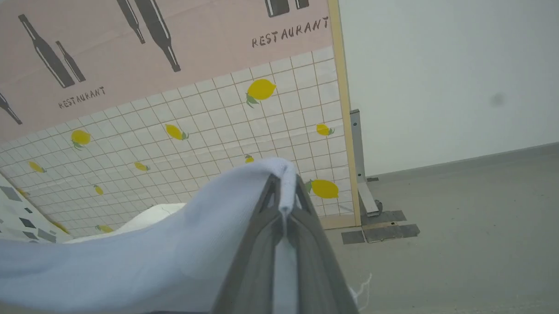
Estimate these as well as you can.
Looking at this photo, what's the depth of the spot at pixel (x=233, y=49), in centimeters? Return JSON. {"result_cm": 48.5}
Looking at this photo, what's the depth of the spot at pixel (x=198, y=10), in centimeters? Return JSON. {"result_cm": 44.8}
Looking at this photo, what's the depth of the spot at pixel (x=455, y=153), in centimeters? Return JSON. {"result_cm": 78.2}
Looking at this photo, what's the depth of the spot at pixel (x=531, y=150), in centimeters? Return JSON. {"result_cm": 75.4}
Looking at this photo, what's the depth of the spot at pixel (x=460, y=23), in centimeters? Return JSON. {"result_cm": 57.6}
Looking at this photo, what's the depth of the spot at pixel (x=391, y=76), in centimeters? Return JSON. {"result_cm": 66.2}
